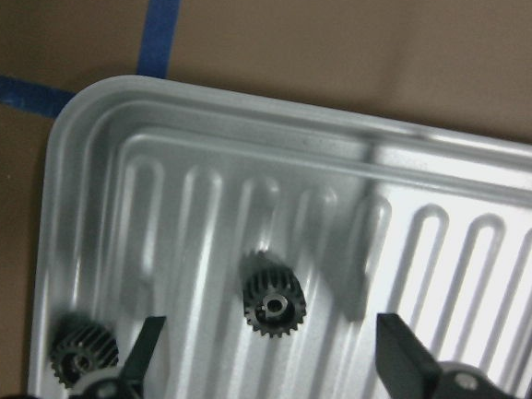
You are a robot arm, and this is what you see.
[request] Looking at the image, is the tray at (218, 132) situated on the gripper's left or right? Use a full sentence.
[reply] To line up with the tray at (218, 132), the gripper must shift left.
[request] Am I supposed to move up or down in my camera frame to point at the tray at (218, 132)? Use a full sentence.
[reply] In the camera picture, the vertical way to aim at the tray at (218, 132) is up.
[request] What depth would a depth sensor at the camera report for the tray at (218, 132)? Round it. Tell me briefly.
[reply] The depth at the tray at (218, 132) is 6 inches.
